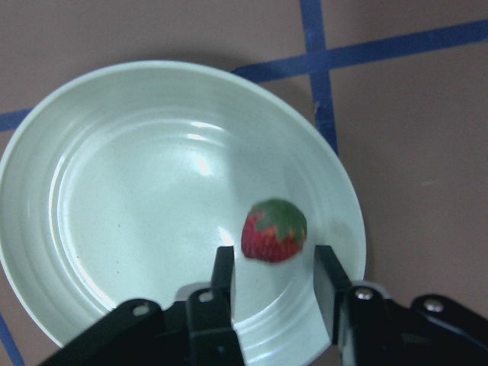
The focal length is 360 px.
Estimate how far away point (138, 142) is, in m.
0.195
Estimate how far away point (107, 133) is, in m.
0.192
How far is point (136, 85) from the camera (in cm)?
17.3
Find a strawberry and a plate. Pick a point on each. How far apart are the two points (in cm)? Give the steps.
Strawberry: pixel (273, 236), depth ≈ 18.0 cm
Plate: pixel (136, 171), depth ≈ 20.2 cm
Difference across the image ≈ 8.3 cm
Depth difference = 20.2 − 18.0 = 2.2 cm
Straight-line distance = √(difference across the image² + depth difference²) = √(8.3² + 2.2²) = 8.6 cm
